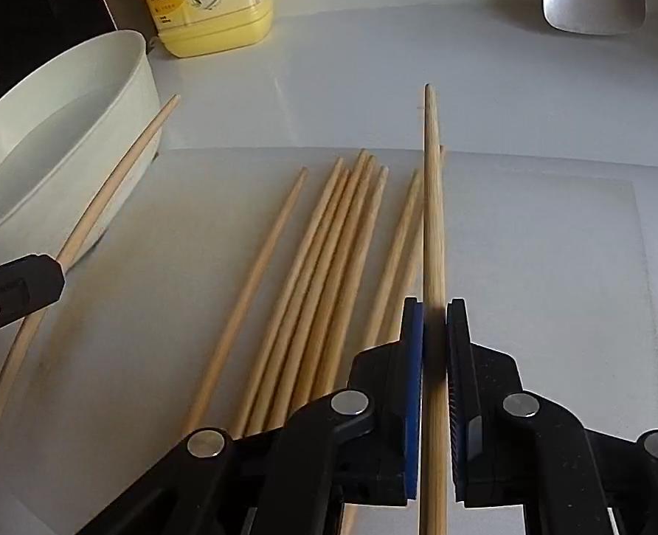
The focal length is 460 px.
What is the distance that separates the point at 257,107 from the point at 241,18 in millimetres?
136

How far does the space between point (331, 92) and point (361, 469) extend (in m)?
0.319

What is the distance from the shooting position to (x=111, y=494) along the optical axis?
18.9 cm

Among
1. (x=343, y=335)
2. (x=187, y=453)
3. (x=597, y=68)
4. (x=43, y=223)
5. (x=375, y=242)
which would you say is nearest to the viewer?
(x=187, y=453)

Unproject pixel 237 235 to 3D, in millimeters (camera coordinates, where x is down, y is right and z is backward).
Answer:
(-17, -54, -261)

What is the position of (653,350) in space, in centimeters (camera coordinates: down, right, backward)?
(4.1, 13.6, -15.7)

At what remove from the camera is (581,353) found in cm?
16.9

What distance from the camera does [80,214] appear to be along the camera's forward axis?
0.278 meters

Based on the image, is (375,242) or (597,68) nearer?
(375,242)

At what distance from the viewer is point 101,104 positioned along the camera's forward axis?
404mm

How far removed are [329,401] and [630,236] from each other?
18.8 cm

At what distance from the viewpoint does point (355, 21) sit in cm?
41.7

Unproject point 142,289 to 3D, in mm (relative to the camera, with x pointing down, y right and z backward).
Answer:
(16, -113, -258)

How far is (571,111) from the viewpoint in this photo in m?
0.264

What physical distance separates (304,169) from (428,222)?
147mm

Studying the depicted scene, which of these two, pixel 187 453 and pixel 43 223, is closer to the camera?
pixel 187 453

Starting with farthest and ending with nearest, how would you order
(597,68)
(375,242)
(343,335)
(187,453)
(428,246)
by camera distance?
(597,68), (375,242), (343,335), (428,246), (187,453)

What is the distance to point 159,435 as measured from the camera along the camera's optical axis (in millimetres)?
201

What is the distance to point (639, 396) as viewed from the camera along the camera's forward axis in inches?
5.89

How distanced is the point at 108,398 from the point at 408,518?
0.165 m

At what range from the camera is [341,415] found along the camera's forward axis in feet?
0.261

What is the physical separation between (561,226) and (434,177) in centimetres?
9.8

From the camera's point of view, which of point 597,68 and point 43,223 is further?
point 597,68
